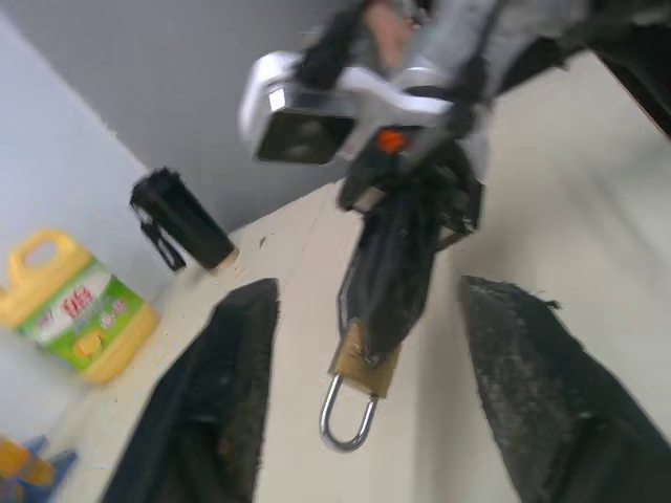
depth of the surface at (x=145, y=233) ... 67 cm
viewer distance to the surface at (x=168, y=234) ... 67 cm
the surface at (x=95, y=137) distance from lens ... 83 cm
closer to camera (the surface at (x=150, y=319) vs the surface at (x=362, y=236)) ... the surface at (x=362, y=236)
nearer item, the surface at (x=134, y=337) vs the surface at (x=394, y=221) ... the surface at (x=394, y=221)
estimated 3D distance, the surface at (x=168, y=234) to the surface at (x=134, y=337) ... 17 cm
